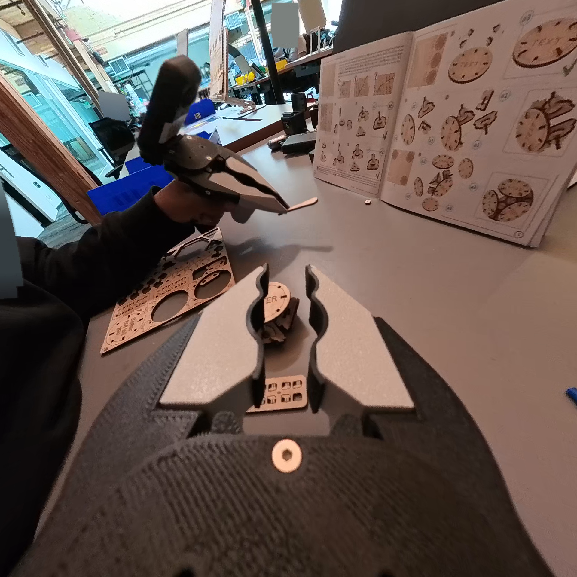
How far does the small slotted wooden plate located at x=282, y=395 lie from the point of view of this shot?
Approximately 19.0 cm.
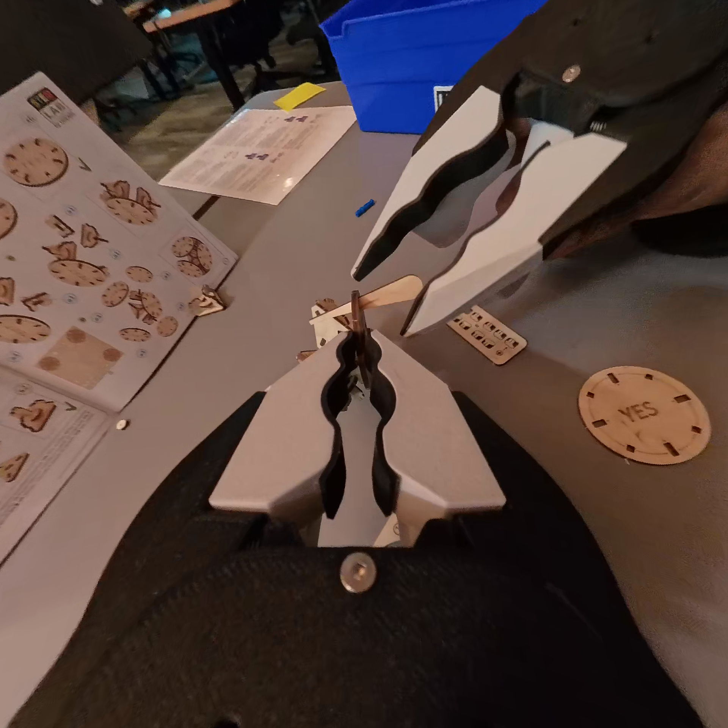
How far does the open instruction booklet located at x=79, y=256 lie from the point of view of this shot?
Approximately 23.1 cm.
